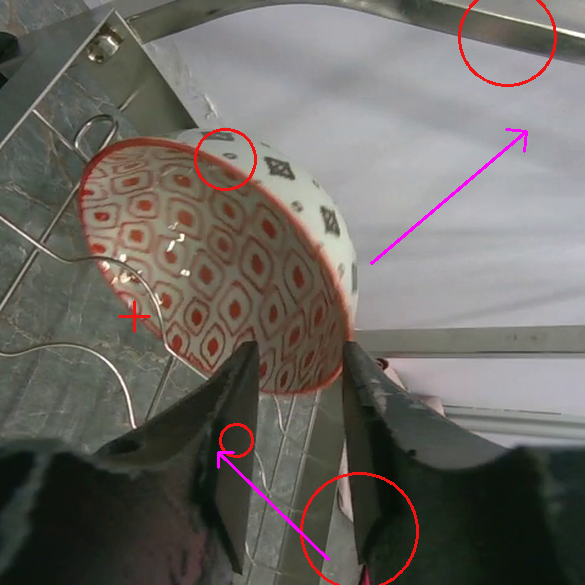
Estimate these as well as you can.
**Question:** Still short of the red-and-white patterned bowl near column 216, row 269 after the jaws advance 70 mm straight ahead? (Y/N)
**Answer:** N.

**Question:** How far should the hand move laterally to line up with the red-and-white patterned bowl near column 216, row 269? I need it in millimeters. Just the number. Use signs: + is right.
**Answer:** -30

